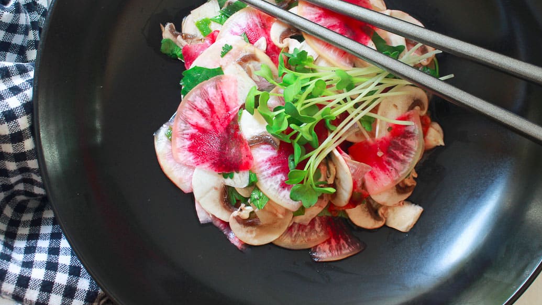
- the watermelon radish slice @ (335, 21) observed depth: 10 in
